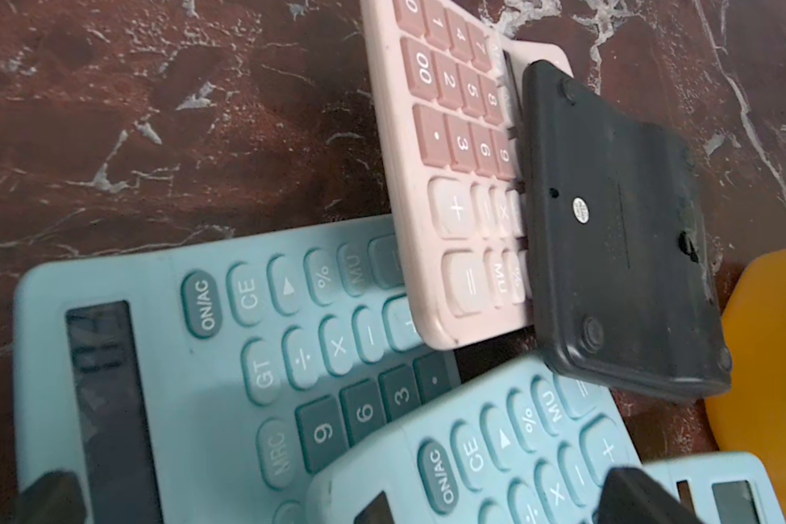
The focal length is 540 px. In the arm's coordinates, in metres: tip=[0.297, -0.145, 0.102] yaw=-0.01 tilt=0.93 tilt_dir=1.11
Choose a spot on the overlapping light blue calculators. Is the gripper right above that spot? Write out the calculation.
Overlapping light blue calculators: at (203, 376)
Where the gripper would land: (227, 456)
Error right in the picture ≈ -0.008 m
Error up in the picture ≈ 0.019 m
Picture right, in the arm's axes = (cos(yaw), sin(yaw)) = (cos(-0.01), sin(-0.01)) = (1.000, -0.010)
Picture up, in the arm's axes = (-sin(yaw), cos(yaw)) = (0.010, 1.000)
Move = error right × picture right + error up × picture up = -0.008 × (1.000, -0.010) + 0.019 × (0.010, 1.000) = (-0.008, 0.019) m
Target = tip + move = (0.297, -0.145) + (-0.008, 0.019) = (0.289, -0.126) m
Length of the move = √((-0.008)² + 0.019²) = 0.021 m
Lined up (within 0.02 m)? 0.021 ≥ 0.02, so no
